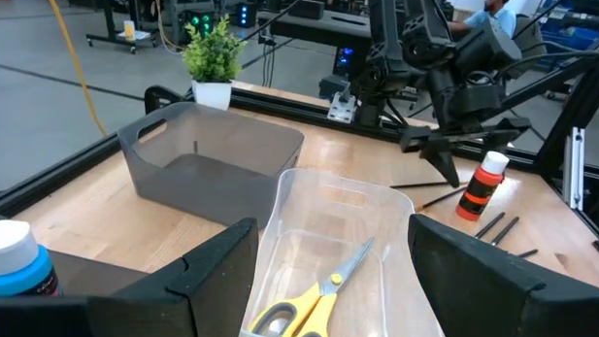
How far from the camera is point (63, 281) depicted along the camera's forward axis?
0.760 ft

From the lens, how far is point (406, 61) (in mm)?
524

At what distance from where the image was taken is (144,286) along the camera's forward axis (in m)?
0.061

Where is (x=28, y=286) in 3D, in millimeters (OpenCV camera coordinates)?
(-170, 74, 196)

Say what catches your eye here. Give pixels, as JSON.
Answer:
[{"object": "clear box", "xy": [323, 251]}]

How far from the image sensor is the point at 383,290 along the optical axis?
1.046 ft

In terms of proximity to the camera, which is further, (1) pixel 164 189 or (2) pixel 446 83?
(2) pixel 446 83

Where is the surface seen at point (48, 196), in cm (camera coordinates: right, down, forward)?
(-29.4, 3.3, 36.7)

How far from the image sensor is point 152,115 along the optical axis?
1.384 feet

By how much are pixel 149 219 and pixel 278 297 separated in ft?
0.583

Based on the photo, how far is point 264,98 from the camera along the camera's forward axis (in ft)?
2.342

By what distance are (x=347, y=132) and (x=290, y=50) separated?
4.855 meters

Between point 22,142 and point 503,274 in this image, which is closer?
point 503,274

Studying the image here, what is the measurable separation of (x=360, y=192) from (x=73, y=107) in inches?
113.70

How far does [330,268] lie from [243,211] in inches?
4.59

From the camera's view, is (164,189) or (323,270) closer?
(323,270)

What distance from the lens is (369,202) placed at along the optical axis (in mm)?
352

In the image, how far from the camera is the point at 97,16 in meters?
5.114
